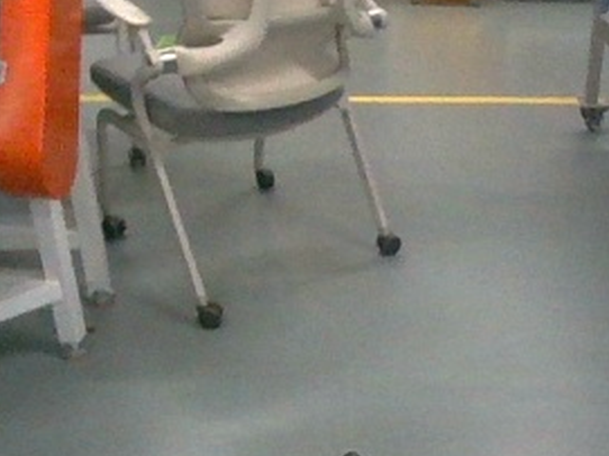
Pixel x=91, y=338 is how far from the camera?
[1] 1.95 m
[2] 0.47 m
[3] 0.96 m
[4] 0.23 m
1
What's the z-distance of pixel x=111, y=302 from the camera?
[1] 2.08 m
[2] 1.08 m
1
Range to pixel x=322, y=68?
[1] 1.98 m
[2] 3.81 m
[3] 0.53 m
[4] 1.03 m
1
